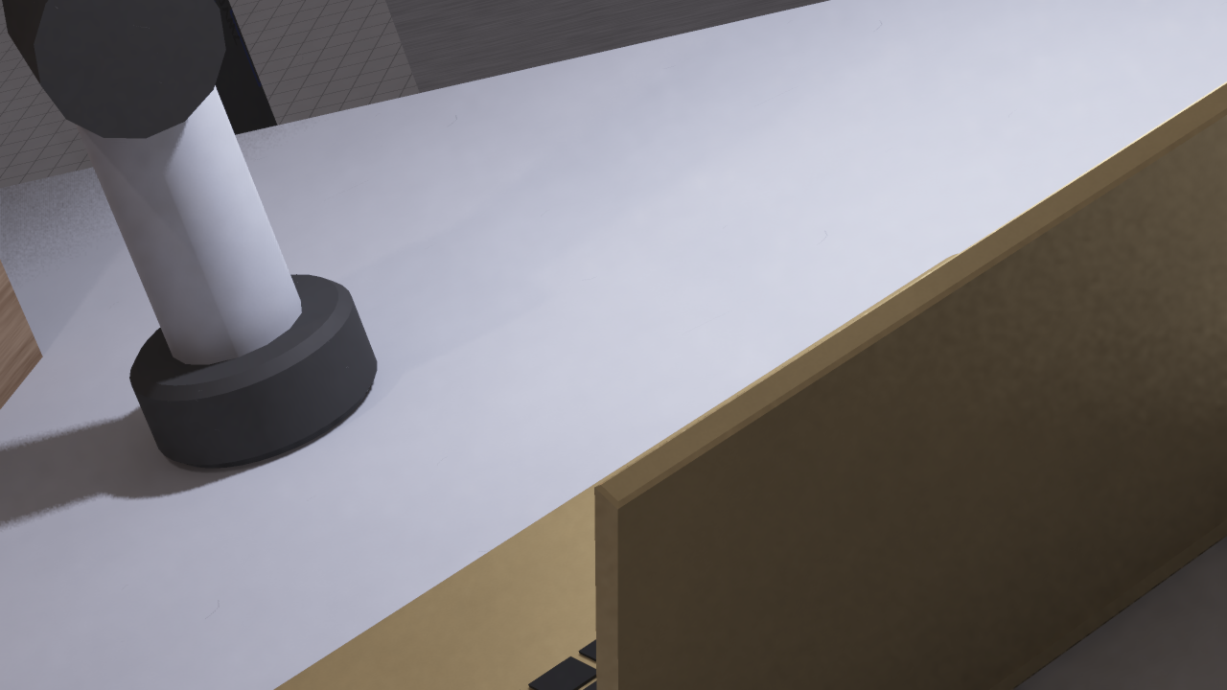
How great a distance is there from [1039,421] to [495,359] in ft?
1.347

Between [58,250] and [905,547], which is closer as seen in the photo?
[905,547]

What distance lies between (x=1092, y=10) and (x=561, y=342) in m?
0.270

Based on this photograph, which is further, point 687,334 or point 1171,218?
point 687,334

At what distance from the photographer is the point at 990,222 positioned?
1225 millimetres

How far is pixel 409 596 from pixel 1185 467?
282 millimetres

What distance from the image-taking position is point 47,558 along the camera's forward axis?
1225 mm

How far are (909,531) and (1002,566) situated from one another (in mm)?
58

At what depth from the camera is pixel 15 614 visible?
46.99 inches

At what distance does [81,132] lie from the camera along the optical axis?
1215 mm

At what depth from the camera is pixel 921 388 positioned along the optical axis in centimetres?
81.8

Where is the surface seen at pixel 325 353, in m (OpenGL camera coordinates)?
(-0.102, -0.003, -1.235)

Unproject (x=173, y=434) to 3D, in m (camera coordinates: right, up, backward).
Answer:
(-0.157, -0.032, -1.242)

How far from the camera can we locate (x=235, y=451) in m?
1.235

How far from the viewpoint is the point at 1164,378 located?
905mm

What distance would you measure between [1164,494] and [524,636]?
0.207 m

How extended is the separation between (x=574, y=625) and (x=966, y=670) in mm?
153

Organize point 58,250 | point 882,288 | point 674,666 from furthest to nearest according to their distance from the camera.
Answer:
1. point 58,250
2. point 882,288
3. point 674,666

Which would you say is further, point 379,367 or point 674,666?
point 379,367

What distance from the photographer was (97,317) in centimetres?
140.5

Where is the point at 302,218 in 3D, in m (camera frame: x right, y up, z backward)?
(-0.128, 0.052, -1.430)

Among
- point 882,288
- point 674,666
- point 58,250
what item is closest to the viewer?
point 674,666

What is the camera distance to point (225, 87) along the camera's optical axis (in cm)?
335.3
